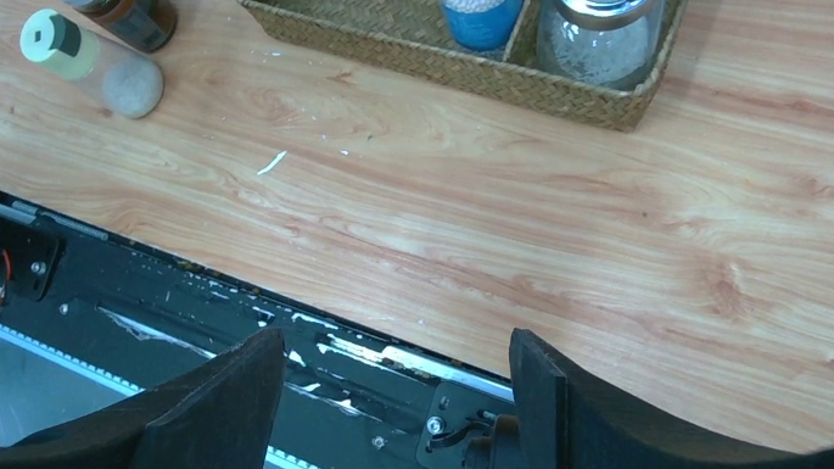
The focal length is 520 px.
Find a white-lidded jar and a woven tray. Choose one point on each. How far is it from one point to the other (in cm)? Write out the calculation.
White-lidded jar: pixel (93, 61), depth ≈ 45.2 cm
Woven tray: pixel (319, 3), depth ≈ 48.6 cm
Gap in the image plane ≈ 20.3 cm
Depth gap = 48.6 - 45.2 = 3.4 cm
Straight-line distance = √(gap in the image plane² + depth gap²) = √(20.3² + 3.4²) = 20.6 cm
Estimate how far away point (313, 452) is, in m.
0.437
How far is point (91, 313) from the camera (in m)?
0.510
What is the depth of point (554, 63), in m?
0.369
